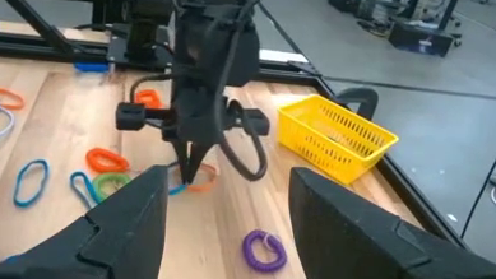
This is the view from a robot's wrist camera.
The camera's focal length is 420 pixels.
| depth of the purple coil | 0.463 meters |
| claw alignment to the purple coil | right by 0.058 meters, down by 0.238 meters |
